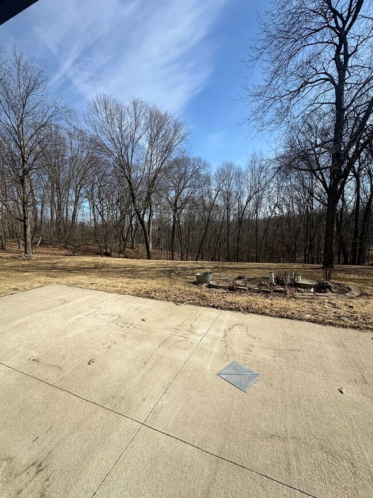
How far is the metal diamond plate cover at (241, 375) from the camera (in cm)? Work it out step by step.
Edge pixels: (224, 367), (253, 384)
Real size ≈ 30.8 cm
Size in the image = √((253 − 224)² + (384 − 367)²) = 34 px
Focal length ≈ 220 px
Depth = focal length × real size ÷ size in the image = 220 × 30.8 ÷ 34 = 199.3 cm
